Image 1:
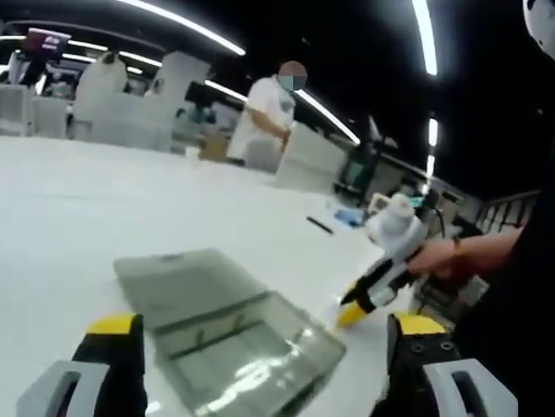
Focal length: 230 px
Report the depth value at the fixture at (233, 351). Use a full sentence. The camera is separated from the fixture at (233, 351) by 20.9 cm.
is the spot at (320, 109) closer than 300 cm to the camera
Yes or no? no
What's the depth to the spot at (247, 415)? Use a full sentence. The distance between the camera and the spot at (247, 415) comes out to 14.0 cm.
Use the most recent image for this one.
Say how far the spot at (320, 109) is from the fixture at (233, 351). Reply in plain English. Straight-line distance, the spot at (320, 109) to the fixture at (233, 351): 503.0 cm.
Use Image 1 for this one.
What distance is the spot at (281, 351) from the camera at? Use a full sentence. The photo places the spot at (281, 351) at a depth of 23.3 cm.
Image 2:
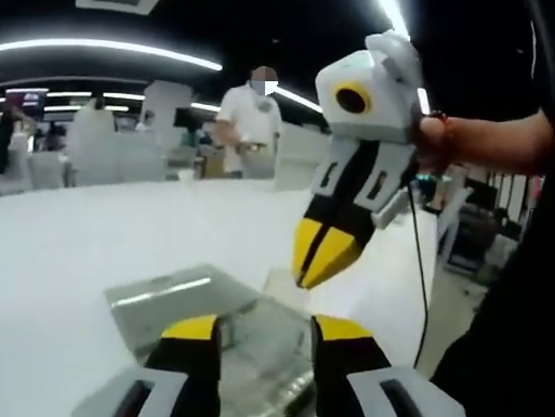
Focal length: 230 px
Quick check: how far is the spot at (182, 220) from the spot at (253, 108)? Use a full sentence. Measured point to point, the spot at (182, 220) and the spot at (253, 108) are 110.9 cm apart.
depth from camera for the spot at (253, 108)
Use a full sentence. The depth of the spot at (253, 108) is 143.4 cm.
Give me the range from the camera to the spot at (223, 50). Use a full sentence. Along the camera's viewing axis, the spot at (223, 50) is 341.2 cm out.
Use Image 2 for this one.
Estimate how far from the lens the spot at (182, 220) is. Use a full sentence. The distance from the camera to the spot at (182, 220) is 57.8 cm.
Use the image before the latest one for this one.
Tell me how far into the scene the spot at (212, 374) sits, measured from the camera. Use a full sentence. The distance from the camera to the spot at (212, 374) is 17.1 cm.
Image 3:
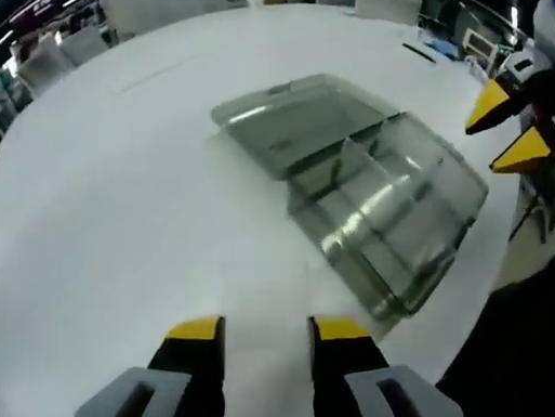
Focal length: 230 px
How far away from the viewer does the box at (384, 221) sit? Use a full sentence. The distance between the camera and the box at (384, 221) comes out to 18.1 cm.
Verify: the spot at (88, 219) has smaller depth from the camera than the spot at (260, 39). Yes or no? yes
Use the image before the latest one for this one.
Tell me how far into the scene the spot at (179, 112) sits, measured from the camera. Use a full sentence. The distance between the lens and the spot at (179, 112) is 344.0 cm.
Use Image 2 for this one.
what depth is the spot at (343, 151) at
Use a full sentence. From the look of it, the spot at (343, 151) is 18.4 cm from the camera.
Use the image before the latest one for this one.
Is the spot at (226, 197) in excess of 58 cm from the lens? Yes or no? yes
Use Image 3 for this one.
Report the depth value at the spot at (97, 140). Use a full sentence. From the look of it, the spot at (97, 140) is 24.2 cm from the camera.
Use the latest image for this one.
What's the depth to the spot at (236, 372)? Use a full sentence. The camera depth at the spot at (236, 372) is 12.2 cm.
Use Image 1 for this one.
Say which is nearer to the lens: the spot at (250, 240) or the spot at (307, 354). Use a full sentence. Of the spot at (250, 240) and the spot at (307, 354), the lower depth value goes to the spot at (307, 354).
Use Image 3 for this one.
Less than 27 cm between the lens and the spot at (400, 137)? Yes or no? yes
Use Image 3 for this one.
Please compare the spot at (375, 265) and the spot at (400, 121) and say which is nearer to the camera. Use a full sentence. Of the two, the spot at (375, 265) and the spot at (400, 121), the one nearest the camera is the spot at (375, 265).
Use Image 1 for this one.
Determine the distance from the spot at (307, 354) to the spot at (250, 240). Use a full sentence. The Euclidean distance from the spot at (307, 354) to the spot at (250, 240) measures 29.0 cm.
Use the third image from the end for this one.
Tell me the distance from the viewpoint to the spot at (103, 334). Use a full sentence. The spot at (103, 334) sits 6.5 cm from the camera.
